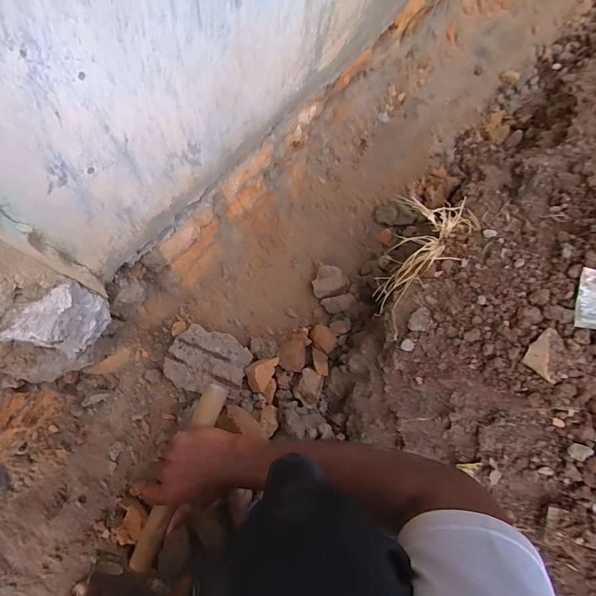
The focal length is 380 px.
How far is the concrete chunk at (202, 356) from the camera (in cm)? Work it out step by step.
Opposite edges: (166, 352), (244, 375)
Real span ≈ 15.1 cm
Span in the image = sqrt((244 - 166)^2 + (375 - 352)^2) = 81 px
Depth = focal length * real span / span in the image = 380 * 15.1 / 81 = 70.8 cm
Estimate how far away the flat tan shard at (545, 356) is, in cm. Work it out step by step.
Opposite edges: (556, 330), (527, 367)
Real span ≈ 5.6 cm
Span in the image = sqrt((556 - 527)^2 + (367 - 330)^2) = 47 px
Depth = focal length * real span / span in the image = 380 * 5.6 / 47 = 45.3 cm
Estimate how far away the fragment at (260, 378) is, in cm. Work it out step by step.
Opposite edges: (262, 359), (262, 395)
Real span ≈ 6.4 cm
Span in the image = 395 - 359 = 36 px
Depth = focal length * real span / span in the image = 380 * 6.4 / 36 = 67.6 cm
